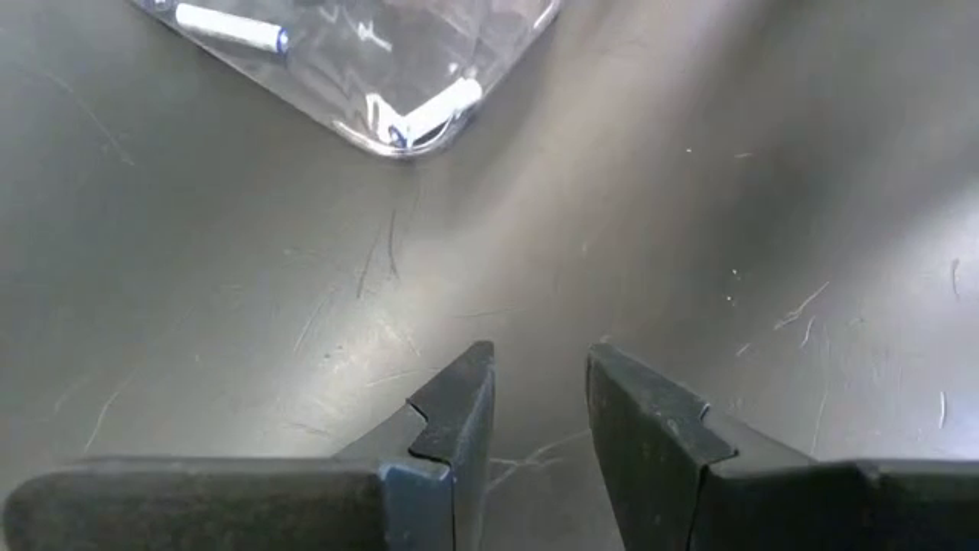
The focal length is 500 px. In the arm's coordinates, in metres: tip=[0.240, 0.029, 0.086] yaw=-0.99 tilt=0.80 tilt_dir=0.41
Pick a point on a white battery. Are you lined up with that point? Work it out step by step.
White battery: pixel (230, 28)
Going straight down, the gripper lands at: (484, 425)
Gap right in the picture: about -0.116 m
Gap up in the picture: about 0.157 m
Picture right, in the arm's axes = (cos(yaw), sin(yaw)) = (cos(-0.99), sin(-0.99)) = (0.549, -0.836)
Picture up, in the arm's axes = (-sin(yaw), cos(yaw)) = (0.836, 0.549)
Move = gap right * picture right + gap up * picture up = -0.116 * (0.549, -0.836) + 0.157 * (0.836, 0.549) = (0.068, 0.183) m
New position = tip + move = (0.240, 0.029) + (0.068, 0.183) = (0.308, 0.212) m
Length of the move = sqrt(0.068^2 + 0.183^2) = 0.195 m
Lined up (within 0.02 m)? 0.195 >= 0.02, so no
